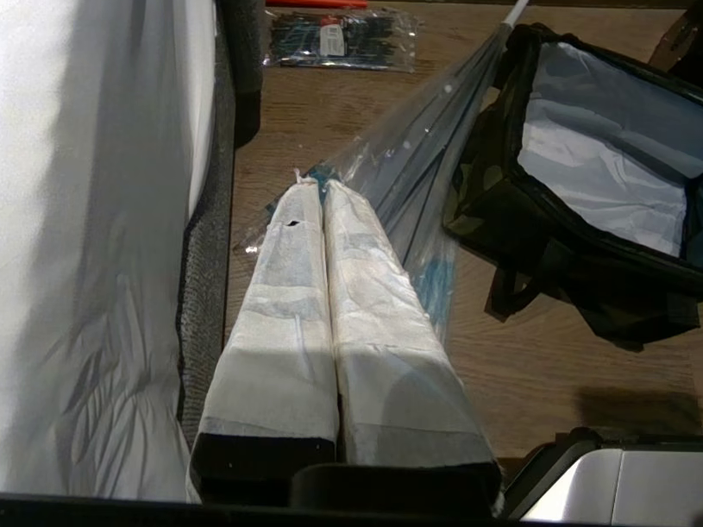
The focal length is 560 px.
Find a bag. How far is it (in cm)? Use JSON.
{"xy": [629, 184], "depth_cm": 74.3}
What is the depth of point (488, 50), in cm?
77.6
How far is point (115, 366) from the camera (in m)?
0.234
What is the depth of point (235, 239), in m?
0.729
